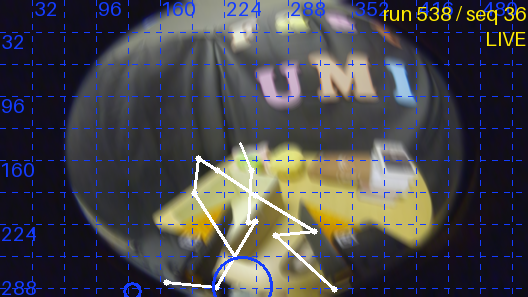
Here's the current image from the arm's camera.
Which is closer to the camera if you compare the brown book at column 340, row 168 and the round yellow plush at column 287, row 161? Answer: The brown book is nearer.
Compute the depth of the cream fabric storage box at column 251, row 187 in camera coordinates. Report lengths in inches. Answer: Around 17.2 inches.
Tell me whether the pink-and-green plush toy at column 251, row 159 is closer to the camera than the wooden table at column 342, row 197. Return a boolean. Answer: False
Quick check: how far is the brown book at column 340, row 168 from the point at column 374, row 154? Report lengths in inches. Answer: My estimate is 8.4 inches.
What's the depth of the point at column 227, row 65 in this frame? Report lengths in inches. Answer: Roughly 33.7 inches.
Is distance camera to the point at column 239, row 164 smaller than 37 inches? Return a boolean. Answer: True
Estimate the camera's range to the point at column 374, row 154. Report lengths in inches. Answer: The depth is 18.9 inches.
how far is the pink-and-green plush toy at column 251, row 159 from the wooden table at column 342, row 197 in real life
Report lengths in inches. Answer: Just about 17.7 inches.
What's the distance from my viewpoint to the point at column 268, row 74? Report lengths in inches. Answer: Somewhere near 30.2 inches.
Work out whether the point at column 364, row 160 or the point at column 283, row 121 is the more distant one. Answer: The point at column 283, row 121 sits farther back.
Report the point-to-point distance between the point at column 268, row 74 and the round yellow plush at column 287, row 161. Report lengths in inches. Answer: 27.0 inches or so.
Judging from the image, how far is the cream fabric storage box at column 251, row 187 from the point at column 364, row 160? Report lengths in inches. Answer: Just about 18.2 inches.
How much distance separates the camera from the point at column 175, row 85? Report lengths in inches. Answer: Maybe 27.8 inches.
